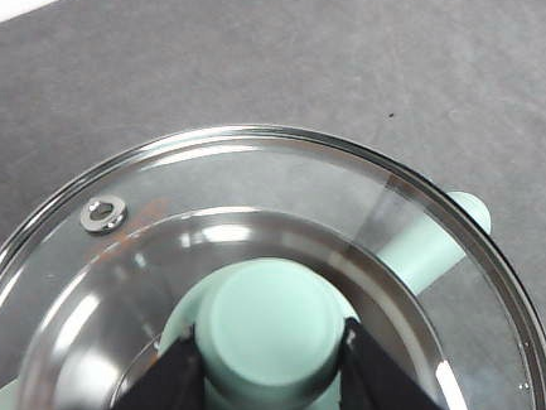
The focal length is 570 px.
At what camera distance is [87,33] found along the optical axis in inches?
19.74

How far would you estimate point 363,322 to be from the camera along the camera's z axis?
6.80 inches

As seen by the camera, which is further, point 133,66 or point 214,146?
point 133,66

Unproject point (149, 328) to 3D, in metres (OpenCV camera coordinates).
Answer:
(-0.037, 0.037, 0.171)

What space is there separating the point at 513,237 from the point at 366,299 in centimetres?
29.8

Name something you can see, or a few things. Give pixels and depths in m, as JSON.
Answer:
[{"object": "mint-green knob", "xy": [273, 328], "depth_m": 0.107}]

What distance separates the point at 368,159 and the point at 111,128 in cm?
31.1

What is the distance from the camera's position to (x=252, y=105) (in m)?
0.478

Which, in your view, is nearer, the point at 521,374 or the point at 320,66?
the point at 521,374

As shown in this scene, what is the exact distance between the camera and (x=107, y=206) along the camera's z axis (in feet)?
0.552

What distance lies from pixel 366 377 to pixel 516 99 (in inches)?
19.24

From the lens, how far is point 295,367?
0.338ft

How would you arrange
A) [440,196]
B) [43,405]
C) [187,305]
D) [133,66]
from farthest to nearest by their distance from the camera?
1. [133,66]
2. [440,196]
3. [43,405]
4. [187,305]

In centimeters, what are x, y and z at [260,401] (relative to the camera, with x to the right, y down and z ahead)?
(-0.2, 3.6, 10.4)

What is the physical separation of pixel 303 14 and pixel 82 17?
0.204 meters

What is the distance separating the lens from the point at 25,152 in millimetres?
423

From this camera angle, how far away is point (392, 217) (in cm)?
17.9

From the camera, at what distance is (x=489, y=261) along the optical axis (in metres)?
0.167
